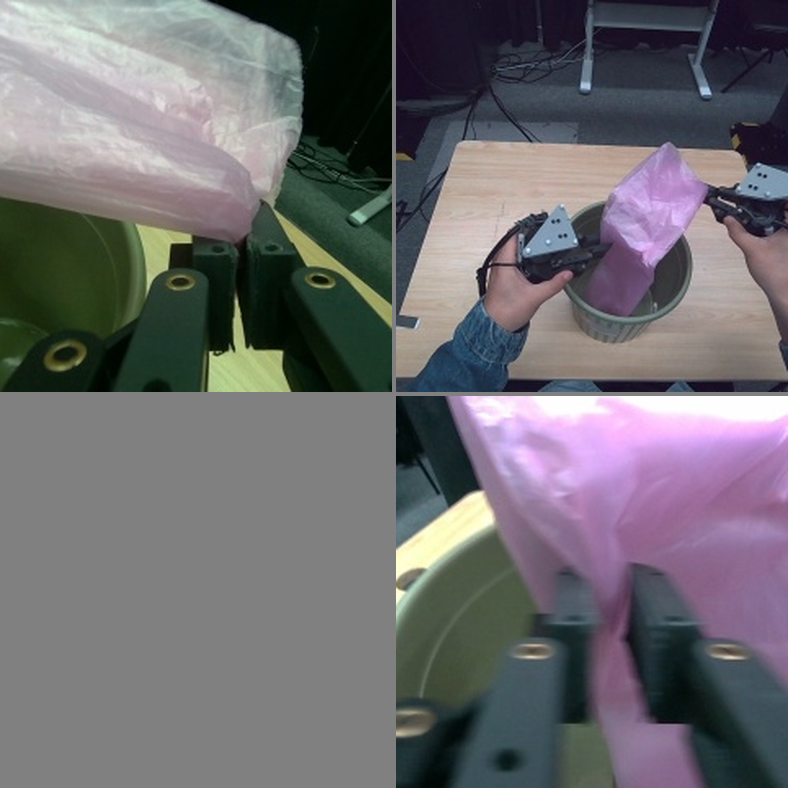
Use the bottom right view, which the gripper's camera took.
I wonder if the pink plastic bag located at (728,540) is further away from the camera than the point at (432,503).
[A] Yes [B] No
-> B
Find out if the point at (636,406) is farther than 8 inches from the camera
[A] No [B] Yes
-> A
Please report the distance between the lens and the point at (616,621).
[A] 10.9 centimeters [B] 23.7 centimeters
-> A
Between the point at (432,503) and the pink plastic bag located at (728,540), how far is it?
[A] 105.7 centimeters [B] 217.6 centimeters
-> B
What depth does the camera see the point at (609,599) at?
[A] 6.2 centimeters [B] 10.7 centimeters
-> B
